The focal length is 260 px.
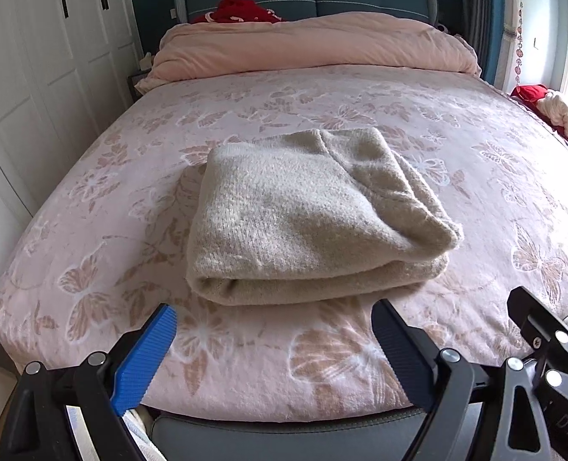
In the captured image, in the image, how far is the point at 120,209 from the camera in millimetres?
336

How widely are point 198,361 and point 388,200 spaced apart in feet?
0.756

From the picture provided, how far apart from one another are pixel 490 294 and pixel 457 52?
154.6 cm

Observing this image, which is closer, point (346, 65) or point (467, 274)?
point (467, 274)

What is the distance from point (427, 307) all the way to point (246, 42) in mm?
1034

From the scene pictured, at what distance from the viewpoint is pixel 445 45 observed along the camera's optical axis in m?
0.979

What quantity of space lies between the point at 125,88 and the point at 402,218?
197.1cm

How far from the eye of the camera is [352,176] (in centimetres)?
27.4

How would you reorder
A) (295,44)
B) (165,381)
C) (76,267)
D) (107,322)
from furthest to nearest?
(295,44) → (76,267) → (107,322) → (165,381)

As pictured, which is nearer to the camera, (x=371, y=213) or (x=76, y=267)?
(x=371, y=213)

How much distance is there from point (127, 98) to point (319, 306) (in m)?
1.950

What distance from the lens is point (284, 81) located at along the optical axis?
725 millimetres

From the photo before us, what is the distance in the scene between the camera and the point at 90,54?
948 millimetres

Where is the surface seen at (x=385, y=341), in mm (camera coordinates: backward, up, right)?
(-93, -45, 42)

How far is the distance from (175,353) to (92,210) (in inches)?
11.55

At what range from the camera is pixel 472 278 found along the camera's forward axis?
0.234 meters

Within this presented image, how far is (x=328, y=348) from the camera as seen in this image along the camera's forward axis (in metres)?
0.206

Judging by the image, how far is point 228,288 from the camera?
0.697ft

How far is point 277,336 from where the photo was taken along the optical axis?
0.214 m

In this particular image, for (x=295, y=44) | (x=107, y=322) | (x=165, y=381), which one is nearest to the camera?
(x=165, y=381)

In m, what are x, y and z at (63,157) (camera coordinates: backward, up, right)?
(-0.922, 0.370, -1.108)

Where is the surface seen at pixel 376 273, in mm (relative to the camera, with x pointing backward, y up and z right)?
(-217, -37, 82)

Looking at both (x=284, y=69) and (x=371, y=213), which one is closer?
(x=371, y=213)
